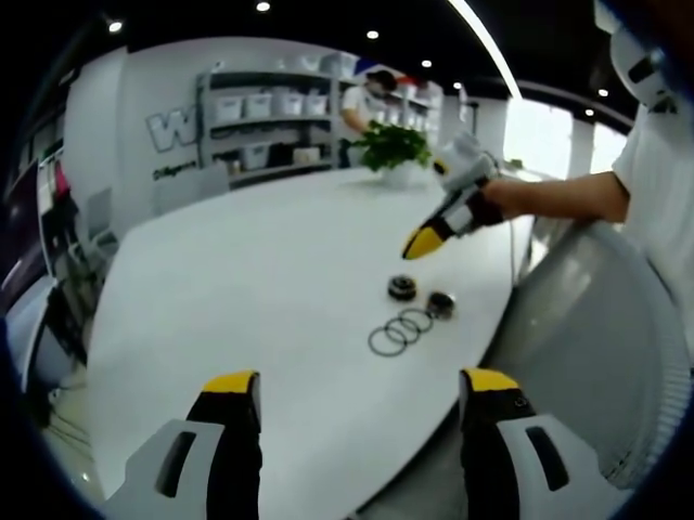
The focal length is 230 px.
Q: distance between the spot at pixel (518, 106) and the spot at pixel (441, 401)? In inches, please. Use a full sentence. Going straight from the spot at pixel (518, 106) to the spot at pixel (441, 401) covers 223.0 inches.
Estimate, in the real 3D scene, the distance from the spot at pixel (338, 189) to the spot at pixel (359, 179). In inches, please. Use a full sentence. distance from the spot at pixel (338, 189) to the spot at pixel (359, 179) is roughly 9.6 inches
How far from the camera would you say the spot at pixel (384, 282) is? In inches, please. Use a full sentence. The estimated depth of the spot at pixel (384, 282) from the camera is 14.2 inches.
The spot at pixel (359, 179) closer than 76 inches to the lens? Yes
